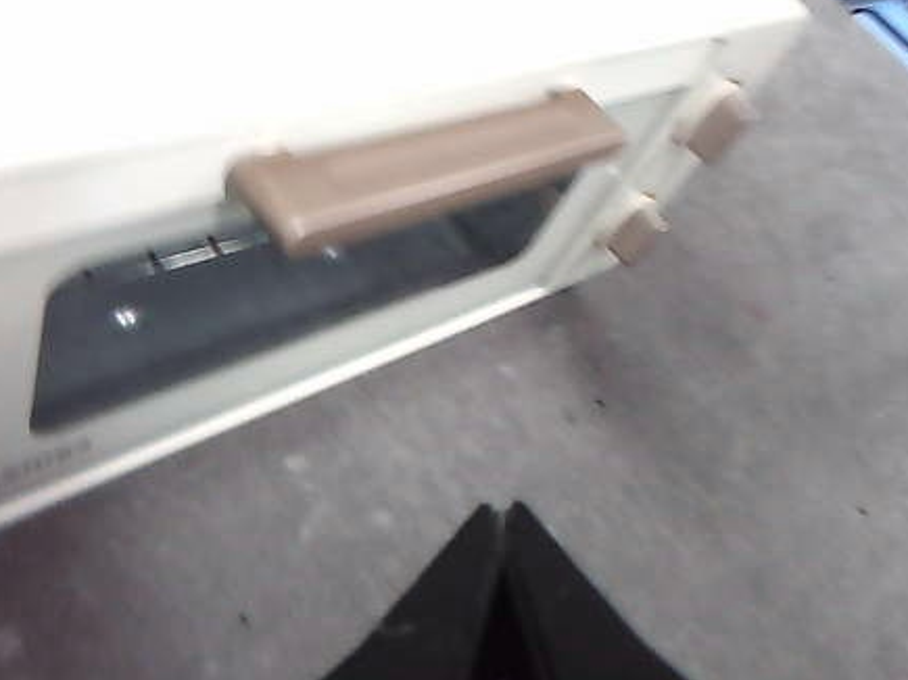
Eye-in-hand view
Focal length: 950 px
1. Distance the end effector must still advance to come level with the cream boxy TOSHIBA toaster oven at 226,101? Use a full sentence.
The remaining forward travel before the fingers are even with the cream boxy TOSHIBA toaster oven at 226,101 is 12.9 cm.
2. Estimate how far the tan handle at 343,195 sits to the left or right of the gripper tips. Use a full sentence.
The horizontal offset in the image from the tool tip to the tan handle at 343,195 is 4.3 cm to the left.
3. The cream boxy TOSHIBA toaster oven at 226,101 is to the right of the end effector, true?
Nope
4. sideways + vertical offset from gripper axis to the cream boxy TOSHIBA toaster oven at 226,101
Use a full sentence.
To line the gripper up with the cream boxy TOSHIBA toaster oven at 226,101 in its own frame, it should move 6.9 cm to the left and 3.6 cm up.
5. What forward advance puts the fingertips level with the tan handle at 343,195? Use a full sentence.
Along the tool axis, the tan handle at 343,195 sits beyond the tool tip by 13.7 cm.
